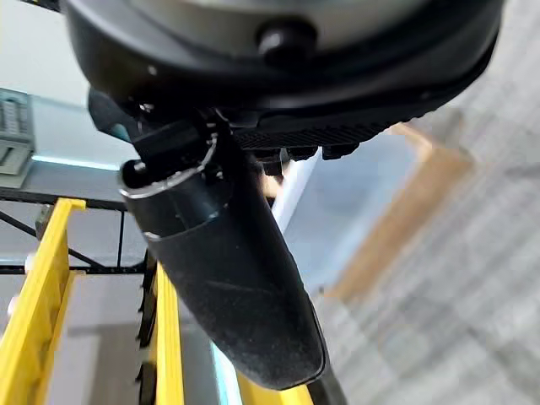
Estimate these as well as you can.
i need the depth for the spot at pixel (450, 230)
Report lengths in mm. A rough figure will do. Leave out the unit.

625

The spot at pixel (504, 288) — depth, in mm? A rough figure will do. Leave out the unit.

535

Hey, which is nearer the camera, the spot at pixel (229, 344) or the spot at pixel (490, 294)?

spot at pixel (229, 344)

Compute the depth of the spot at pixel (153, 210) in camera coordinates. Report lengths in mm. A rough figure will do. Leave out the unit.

61

